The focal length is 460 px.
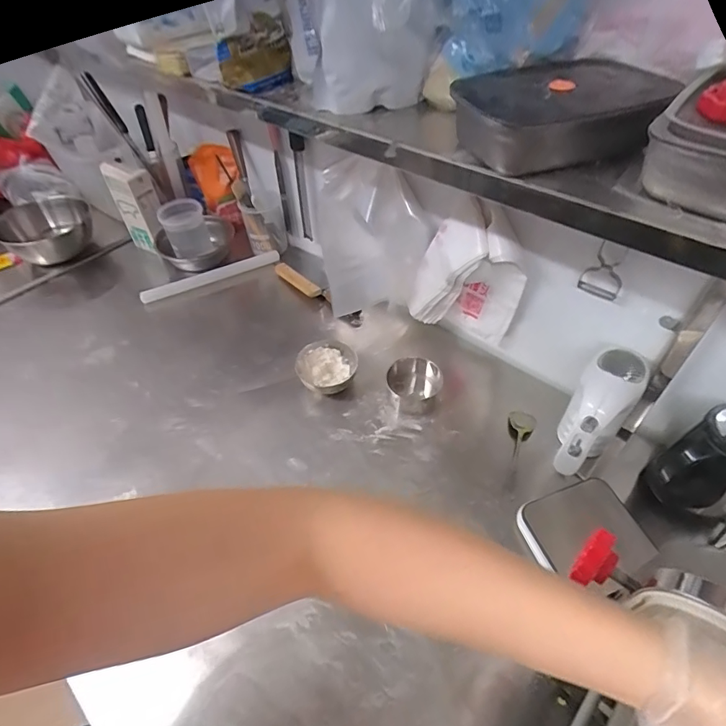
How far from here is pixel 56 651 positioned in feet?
0.636

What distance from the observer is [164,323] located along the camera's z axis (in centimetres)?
108.2

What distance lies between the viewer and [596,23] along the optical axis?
45.1 cm

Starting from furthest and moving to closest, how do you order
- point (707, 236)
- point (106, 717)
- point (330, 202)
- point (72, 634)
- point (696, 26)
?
point (330, 202), point (106, 717), point (696, 26), point (707, 236), point (72, 634)

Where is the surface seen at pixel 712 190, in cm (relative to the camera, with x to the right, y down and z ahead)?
(25.7, -12.7, 33.6)

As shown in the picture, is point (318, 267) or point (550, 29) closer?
point (550, 29)

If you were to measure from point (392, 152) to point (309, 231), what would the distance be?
0.588 m

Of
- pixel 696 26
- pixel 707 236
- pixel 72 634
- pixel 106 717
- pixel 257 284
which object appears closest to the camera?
pixel 72 634

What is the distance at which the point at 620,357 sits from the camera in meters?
0.632

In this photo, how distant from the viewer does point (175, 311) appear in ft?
3.505

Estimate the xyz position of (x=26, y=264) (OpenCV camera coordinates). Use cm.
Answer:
(-84.3, -24.6, 114.7)

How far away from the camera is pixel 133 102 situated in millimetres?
1135

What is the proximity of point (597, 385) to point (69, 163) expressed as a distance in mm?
1350

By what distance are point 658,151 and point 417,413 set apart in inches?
20.61

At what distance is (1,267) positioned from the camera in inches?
46.46

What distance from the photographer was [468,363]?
35.89 inches

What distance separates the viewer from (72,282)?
1.169m

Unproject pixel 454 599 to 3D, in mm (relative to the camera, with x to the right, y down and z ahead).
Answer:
(47, 122, 237)

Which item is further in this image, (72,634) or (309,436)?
(309,436)

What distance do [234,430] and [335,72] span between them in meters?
0.575

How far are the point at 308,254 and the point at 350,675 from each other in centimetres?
87.4

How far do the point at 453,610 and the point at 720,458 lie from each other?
1.679ft

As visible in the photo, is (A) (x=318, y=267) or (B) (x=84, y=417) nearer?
(B) (x=84, y=417)
